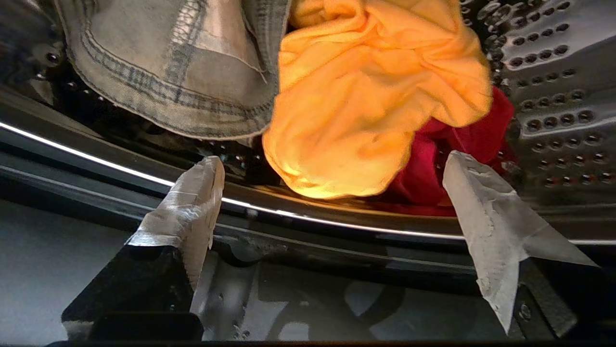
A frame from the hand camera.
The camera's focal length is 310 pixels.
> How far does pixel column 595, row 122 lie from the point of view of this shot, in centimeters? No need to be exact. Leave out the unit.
24
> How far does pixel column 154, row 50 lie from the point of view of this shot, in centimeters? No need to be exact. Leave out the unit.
17
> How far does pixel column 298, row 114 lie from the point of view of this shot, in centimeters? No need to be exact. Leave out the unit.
19
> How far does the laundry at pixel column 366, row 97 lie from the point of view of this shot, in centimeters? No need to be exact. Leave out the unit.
18
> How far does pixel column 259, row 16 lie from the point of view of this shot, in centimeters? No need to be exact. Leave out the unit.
19
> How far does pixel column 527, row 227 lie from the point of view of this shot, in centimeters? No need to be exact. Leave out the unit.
8
